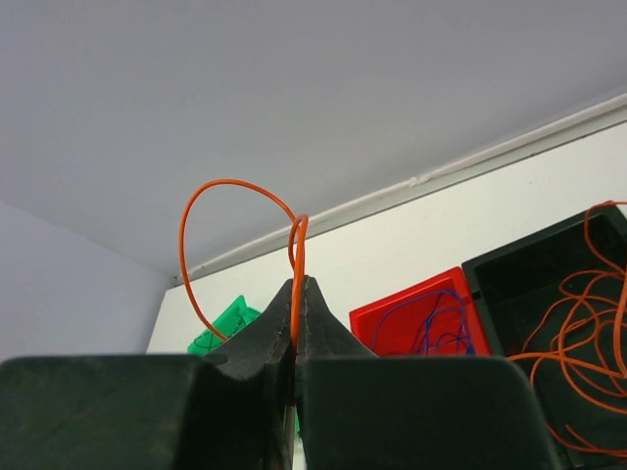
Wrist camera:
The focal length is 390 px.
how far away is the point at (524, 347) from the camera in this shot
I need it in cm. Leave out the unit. 33.7
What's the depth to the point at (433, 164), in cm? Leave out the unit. 52.0
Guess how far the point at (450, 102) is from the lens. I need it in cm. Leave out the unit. 43.4
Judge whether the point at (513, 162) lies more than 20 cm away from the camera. Yes
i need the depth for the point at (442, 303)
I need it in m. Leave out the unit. 0.353
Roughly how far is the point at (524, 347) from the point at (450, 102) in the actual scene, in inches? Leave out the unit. 10.6
